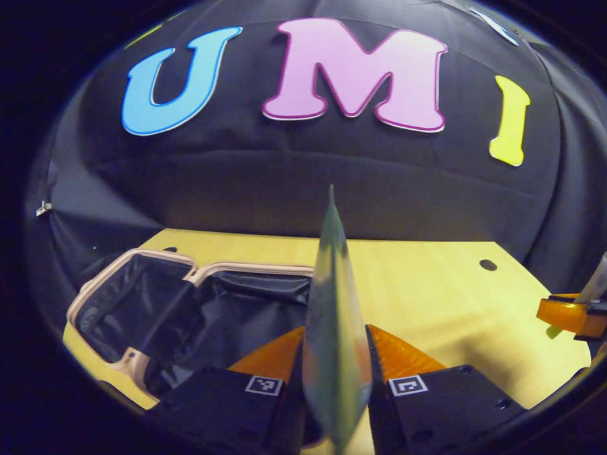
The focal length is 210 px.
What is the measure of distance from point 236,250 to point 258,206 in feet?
0.451

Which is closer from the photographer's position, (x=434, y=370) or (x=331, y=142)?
(x=434, y=370)

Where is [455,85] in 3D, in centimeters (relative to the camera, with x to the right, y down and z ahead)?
(30.1, -35.4, 25.7)

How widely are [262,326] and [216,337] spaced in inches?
3.08

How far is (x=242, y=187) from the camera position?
46.3cm

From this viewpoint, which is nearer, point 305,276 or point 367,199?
point 305,276

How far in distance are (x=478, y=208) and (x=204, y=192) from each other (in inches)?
28.03

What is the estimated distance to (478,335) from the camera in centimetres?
21.7

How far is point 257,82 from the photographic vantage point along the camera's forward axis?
309mm

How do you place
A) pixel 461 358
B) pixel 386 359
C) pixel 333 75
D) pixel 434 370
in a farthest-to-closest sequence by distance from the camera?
pixel 333 75 > pixel 461 358 > pixel 386 359 > pixel 434 370

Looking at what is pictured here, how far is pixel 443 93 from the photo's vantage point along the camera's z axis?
27.6 cm

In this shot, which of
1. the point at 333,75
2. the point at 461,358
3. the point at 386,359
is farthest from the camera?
the point at 333,75

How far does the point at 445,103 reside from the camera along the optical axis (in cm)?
28.9

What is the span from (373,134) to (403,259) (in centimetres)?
33.2

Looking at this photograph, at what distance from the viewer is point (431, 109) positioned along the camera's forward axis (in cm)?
30.5

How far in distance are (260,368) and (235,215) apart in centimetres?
48.0

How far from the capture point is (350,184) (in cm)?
43.4

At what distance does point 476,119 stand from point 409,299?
0.478 metres

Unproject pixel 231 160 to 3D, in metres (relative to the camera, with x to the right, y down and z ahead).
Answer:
(-0.160, -0.162, 0.419)

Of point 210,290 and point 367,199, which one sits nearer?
point 210,290

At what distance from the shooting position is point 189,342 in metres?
0.241

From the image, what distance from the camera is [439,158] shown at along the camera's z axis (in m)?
0.367

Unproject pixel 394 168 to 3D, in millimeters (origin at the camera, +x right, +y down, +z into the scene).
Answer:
(187, -144, 397)
